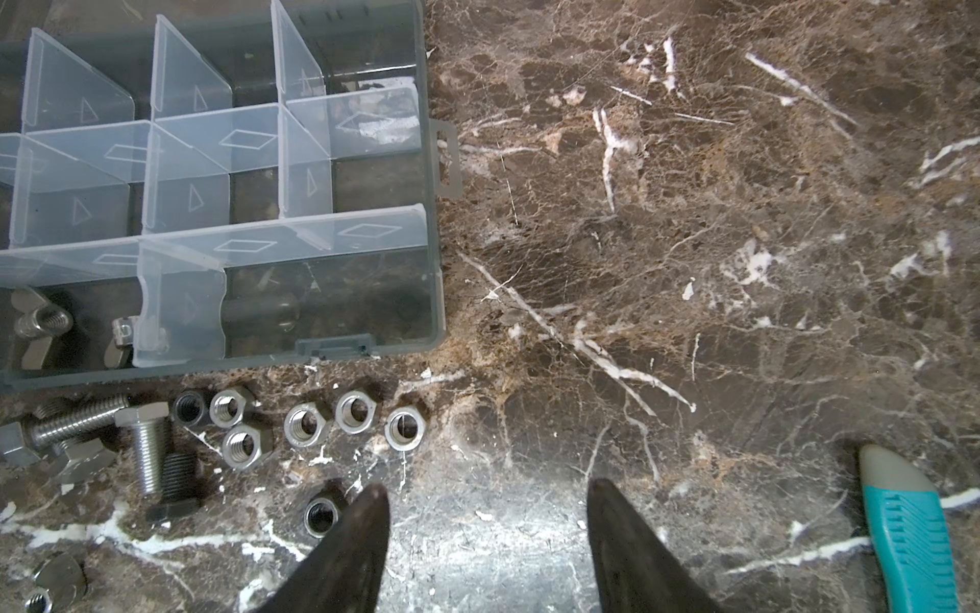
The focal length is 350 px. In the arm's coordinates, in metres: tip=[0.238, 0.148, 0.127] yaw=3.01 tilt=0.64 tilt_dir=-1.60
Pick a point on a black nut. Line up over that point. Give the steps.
Black nut: at (321, 516)
Going straight down, the gripper lands at: (501, 426)
Offset right in the picture: about -0.107 m
Offset up in the picture: about -0.047 m
Picture right, in the arm's axes = (cos(yaw), sin(yaw)) = (cos(3.01), sin(3.01)) = (-0.991, 0.131)
Picture up, in the arm's axes = (-sin(yaw), cos(yaw)) = (-0.131, -0.991)
Move = offset right * picture right + offset up * picture up = -0.107 * (-0.991, 0.131) + (-0.047) * (-0.131, -0.991) = (0.112, 0.033) m
Goal = tip + move = (0.238, 0.148) + (0.112, 0.033) = (0.350, 0.181) m
Distance to move = sqrt(0.112^2 + 0.033^2) = 0.117 m
Lined up before moving (within 0.02 m)? 0.117 >= 0.02, so no
